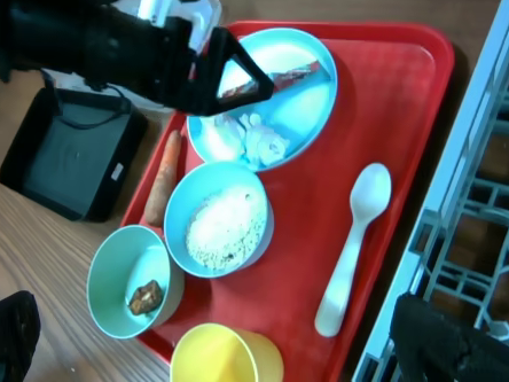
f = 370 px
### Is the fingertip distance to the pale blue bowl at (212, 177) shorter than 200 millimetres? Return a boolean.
false

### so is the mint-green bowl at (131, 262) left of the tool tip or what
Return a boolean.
true

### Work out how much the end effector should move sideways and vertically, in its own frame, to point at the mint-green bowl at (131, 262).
left: 4.0 inches, down: 8.2 inches

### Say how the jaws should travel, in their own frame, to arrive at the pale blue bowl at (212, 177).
left: 0.2 inches, down: 3.9 inches, forward: 11.6 inches

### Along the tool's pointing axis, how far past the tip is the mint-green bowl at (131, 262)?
11.4 inches

